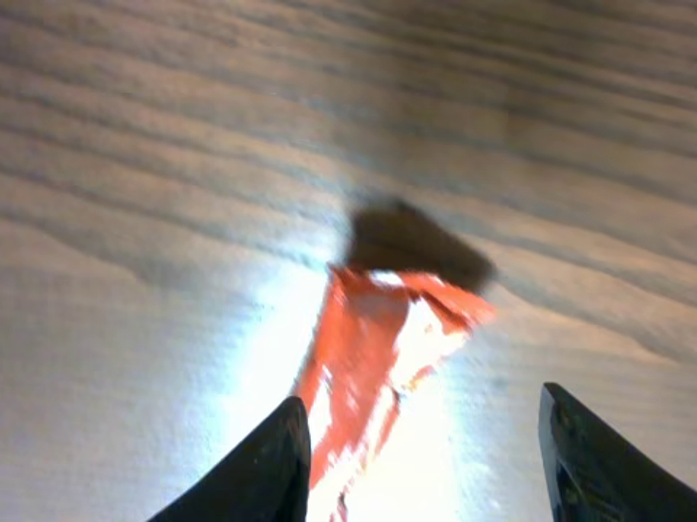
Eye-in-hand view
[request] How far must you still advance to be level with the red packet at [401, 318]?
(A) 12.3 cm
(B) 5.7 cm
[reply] B
